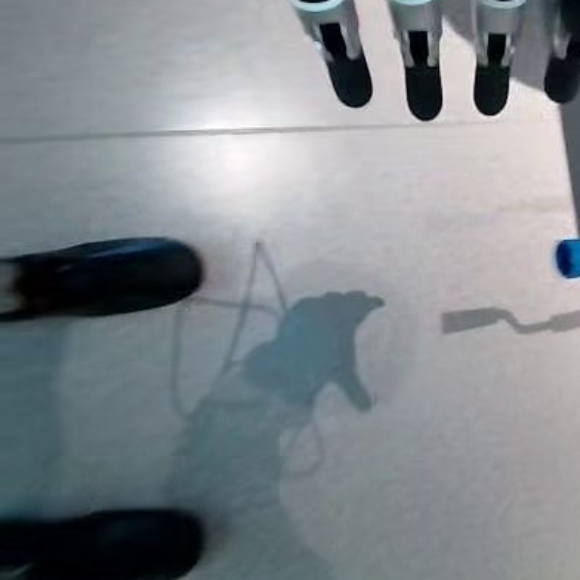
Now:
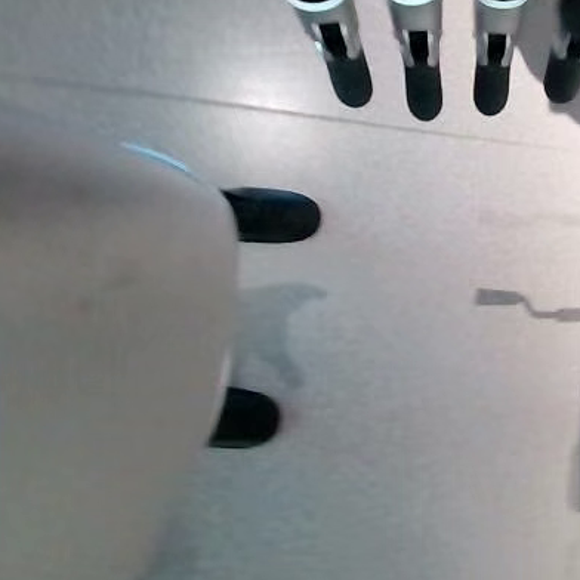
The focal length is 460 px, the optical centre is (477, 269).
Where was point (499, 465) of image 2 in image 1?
[512, 527]
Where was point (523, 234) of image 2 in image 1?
[488, 233]
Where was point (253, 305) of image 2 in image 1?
[140, 395]
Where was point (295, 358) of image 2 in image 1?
[211, 452]
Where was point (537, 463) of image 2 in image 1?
[561, 514]
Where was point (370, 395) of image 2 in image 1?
[324, 478]
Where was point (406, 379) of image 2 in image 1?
[368, 446]
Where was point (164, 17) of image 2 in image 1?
out of view
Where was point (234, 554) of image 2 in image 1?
out of view
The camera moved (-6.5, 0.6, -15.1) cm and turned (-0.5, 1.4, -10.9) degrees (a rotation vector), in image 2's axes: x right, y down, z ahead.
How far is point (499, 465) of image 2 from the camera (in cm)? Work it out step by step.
Match in image 1: (512, 527)
Lens distortion: small
Corrected for the turn = (512, 527) rotated by (0.5, -1.4, 10.9) degrees = (452, 523)
Shift in y = 523 - 465 = 58 px
Pixels from centre = 523 - 269 = 254 px
Depth = (focal length * move down - pixels from centre * move ahead) / shift = (460 * 0.6 - 254 * (-15.1)) / 58 = (276 - (-3835.4)) / 58 = 4111.4 / 58 = 70.9 cm
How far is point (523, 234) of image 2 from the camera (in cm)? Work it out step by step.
Match in image 1: (488, 233)
Lens distortion: small
Corrected for the turn = (488, 233) rotated by (0.5, -1.4, 10.9) degrees = (484, 231)
Shift in x = 484 - 523 = -39 px
Pixels from centre = 484 - 477 = 7 px
Depth = (focal length * move right - pixels from centre * move ahead) / shift = (460 * (-6.5) - 7 * (-15.1)) / (-39) = (-2990 - (-105.7)) / (-39) = -2884.3 / (-39) = 74.0 cm
